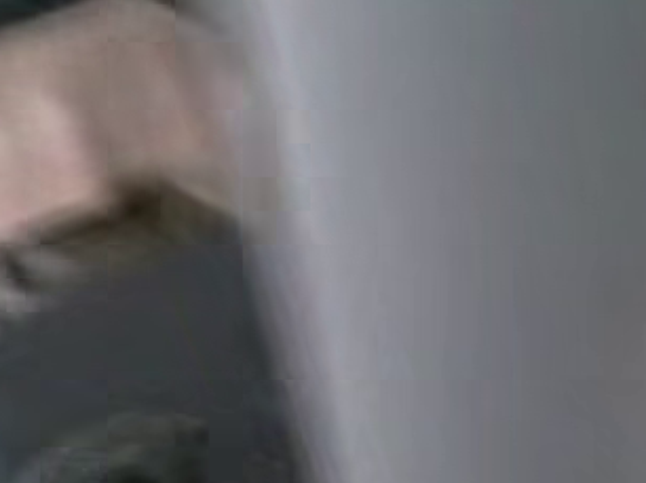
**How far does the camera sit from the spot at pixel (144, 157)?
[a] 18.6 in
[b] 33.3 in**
[b] 33.3 in

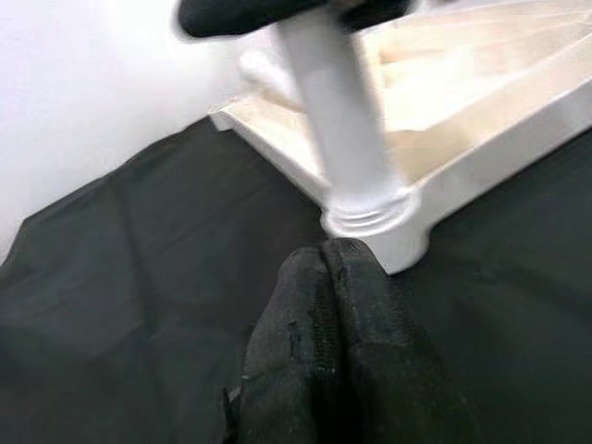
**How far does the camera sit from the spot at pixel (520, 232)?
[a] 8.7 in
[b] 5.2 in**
[a] 8.7 in

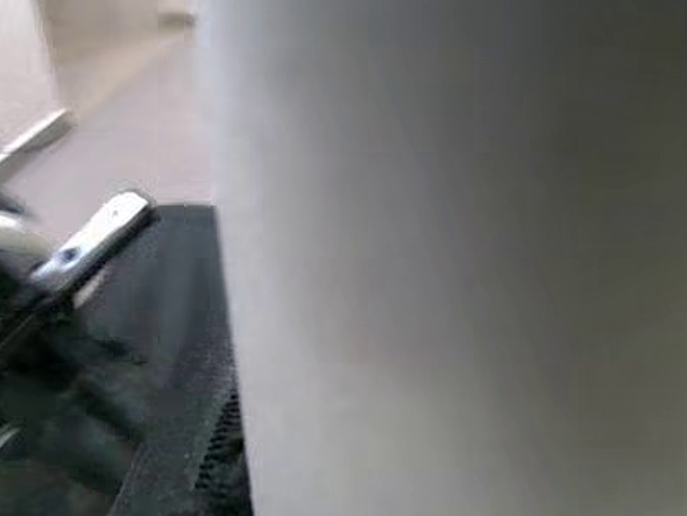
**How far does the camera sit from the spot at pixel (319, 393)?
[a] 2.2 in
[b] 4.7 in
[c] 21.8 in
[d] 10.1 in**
[a] 2.2 in

